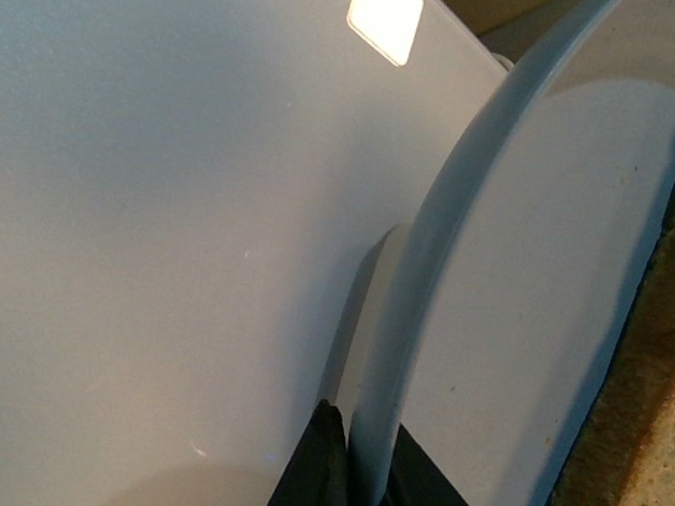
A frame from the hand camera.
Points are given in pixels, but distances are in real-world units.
[request] need distance point (284,352) to point (43,305)
[reply] 175 millimetres
[request] need distance point (6,177) to point (656,474)
[reply] 335 millimetres
[request] need distance point (252,474) to point (568,405)
[reply] 313 millimetres
[request] What's the distance to point (656,474) from the camera position?
[reply] 141 millimetres
